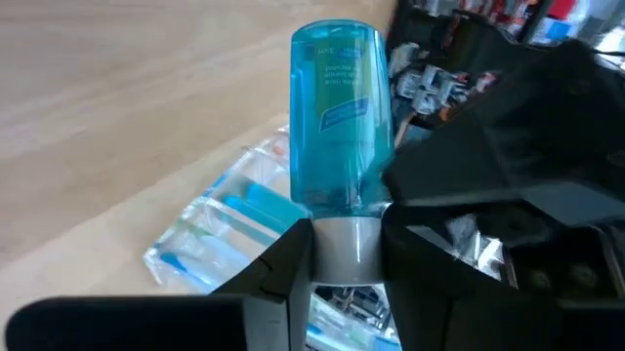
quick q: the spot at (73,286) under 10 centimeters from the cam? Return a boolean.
False

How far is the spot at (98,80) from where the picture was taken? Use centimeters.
13.8

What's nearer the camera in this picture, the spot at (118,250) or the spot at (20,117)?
spot at (20,117)

